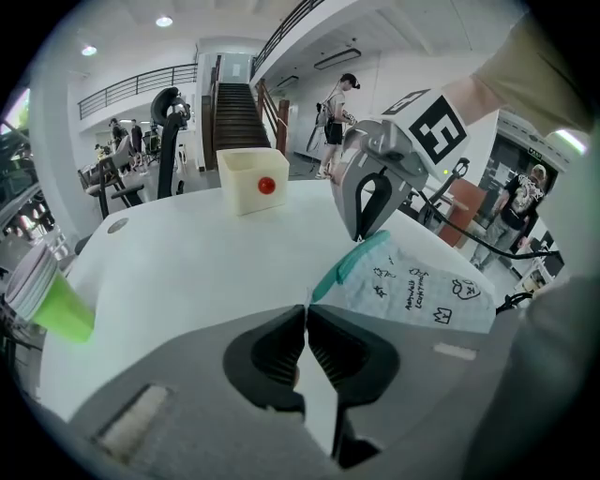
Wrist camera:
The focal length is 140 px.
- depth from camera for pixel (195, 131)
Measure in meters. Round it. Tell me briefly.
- The z-distance from the camera to pixel (195, 131) is 1.61 m.
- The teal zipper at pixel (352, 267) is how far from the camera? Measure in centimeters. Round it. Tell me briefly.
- The teal zipper at pixel (352, 267) appears at a camera distance of 15 cm.
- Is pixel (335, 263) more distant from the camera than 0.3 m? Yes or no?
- No.
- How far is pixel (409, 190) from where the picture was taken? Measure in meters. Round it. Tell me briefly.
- From where the picture was taken, pixel (409, 190) is about 0.15 m away.
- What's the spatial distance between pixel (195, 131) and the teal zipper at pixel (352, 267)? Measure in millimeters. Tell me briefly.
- Pixel (195, 131) and the teal zipper at pixel (352, 267) sit about 2823 mm from each other.
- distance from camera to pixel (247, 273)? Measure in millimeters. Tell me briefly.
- Pixel (247, 273) sits 150 mm from the camera.
